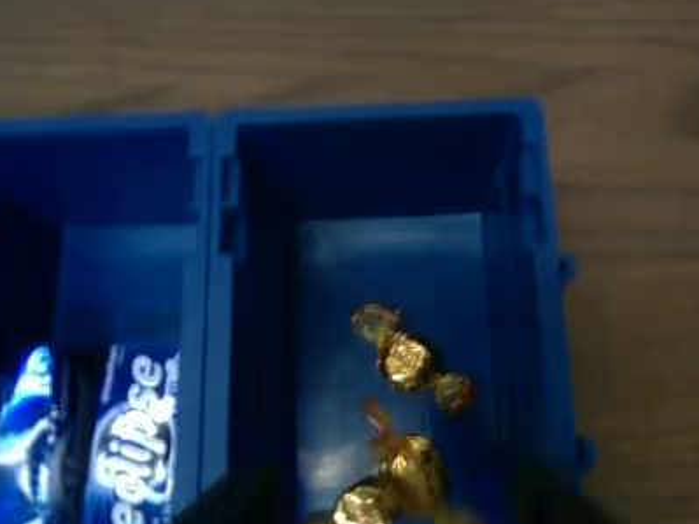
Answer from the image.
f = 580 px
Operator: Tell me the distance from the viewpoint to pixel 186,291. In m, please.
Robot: Its depth is about 0.164 metres.
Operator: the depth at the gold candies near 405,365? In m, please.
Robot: It's 0.218 metres away.
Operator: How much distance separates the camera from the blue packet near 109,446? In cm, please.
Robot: Its depth is about 20.4 centimetres.
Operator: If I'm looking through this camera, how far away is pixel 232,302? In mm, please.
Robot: I'd say 162 millimetres.
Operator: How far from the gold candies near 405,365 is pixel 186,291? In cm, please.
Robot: Around 9.1 centimetres, point to point.
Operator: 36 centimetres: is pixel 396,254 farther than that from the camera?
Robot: no
